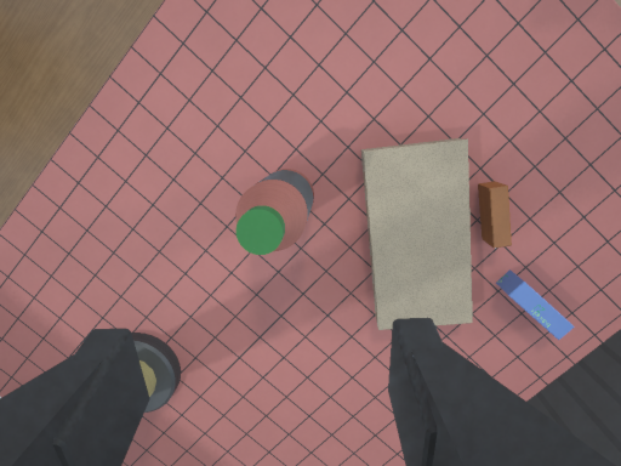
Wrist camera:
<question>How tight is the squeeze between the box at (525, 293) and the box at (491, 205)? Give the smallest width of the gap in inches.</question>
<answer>1.4</answer>
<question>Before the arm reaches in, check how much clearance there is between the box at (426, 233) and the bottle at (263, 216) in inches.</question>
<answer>1.9</answer>
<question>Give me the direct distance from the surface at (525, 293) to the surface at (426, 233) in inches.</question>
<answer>4.3</answer>
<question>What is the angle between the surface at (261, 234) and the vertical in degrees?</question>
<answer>90</answer>
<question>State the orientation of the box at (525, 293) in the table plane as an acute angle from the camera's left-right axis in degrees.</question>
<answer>41</answer>
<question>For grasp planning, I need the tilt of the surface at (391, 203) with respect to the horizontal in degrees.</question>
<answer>0</answer>
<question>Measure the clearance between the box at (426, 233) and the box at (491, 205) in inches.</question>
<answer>0.7</answer>
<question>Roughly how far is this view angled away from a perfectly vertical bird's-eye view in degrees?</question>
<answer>15</answer>
